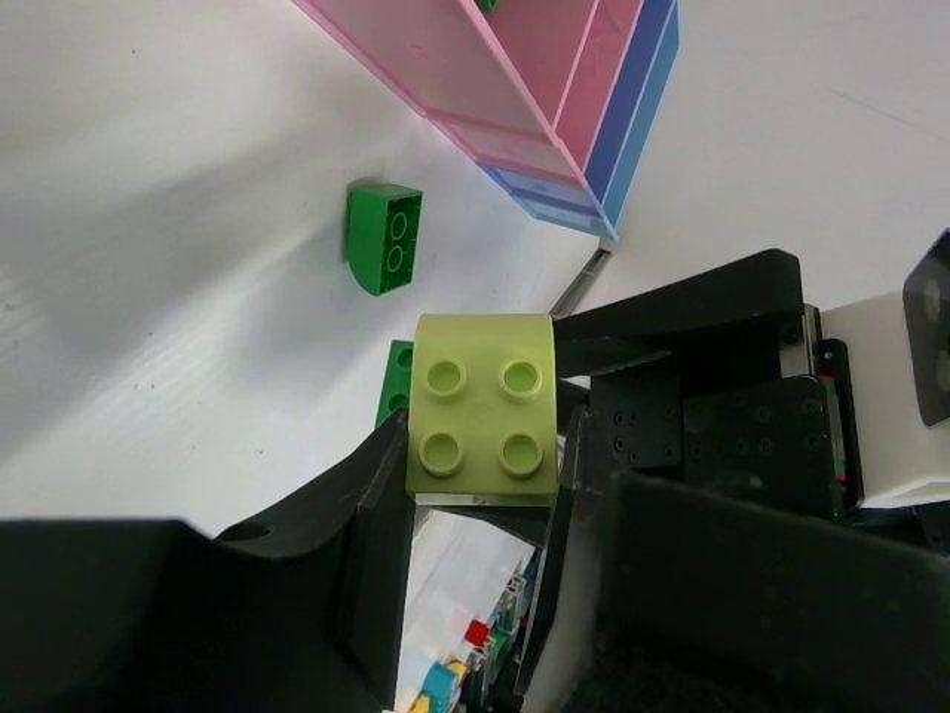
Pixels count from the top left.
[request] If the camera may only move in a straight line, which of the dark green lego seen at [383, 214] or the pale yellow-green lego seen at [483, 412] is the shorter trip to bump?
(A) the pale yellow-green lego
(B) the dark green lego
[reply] (A) the pale yellow-green lego
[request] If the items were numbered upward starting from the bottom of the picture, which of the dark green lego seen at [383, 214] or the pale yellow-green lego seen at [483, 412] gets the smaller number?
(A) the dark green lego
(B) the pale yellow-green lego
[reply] (B) the pale yellow-green lego
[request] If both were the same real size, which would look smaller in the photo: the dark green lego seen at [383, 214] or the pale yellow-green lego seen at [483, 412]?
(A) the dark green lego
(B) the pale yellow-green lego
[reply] (A) the dark green lego
